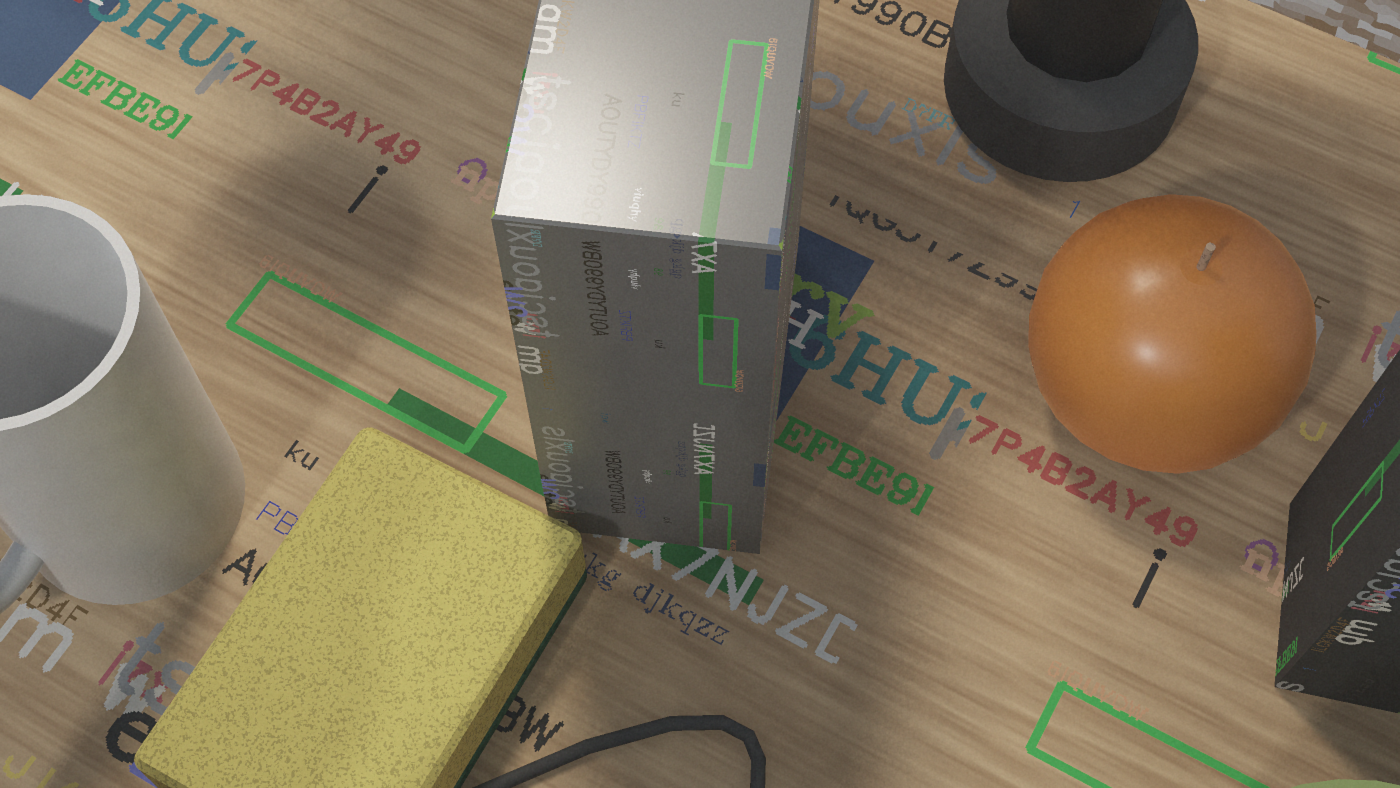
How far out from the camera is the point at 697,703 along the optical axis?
49.8 centimetres

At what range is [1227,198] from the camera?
0.57m

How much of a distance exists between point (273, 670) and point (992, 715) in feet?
0.64

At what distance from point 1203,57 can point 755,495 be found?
0.785ft

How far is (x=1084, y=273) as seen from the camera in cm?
48.9

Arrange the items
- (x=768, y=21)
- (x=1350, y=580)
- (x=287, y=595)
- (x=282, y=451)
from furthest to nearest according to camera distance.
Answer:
1. (x=282, y=451)
2. (x=287, y=595)
3. (x=1350, y=580)
4. (x=768, y=21)

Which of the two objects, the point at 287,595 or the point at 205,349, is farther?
the point at 205,349

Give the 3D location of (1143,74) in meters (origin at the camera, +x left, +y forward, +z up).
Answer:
(-0.137, 0.554, 0.099)

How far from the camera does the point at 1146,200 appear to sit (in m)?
0.50

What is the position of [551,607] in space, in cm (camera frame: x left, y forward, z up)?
(4.1, 49.1, -5.8)

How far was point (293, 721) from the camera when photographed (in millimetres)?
465

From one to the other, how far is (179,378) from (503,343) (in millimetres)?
116

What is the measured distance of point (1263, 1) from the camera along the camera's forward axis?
1525 mm

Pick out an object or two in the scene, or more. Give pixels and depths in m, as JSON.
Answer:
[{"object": "box", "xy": [656, 256], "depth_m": 0.380}]

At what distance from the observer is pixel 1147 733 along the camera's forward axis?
0.49 meters

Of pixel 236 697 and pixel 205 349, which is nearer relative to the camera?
pixel 236 697

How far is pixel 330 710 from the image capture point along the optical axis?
18.38 inches

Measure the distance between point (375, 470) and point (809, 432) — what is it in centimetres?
12.9
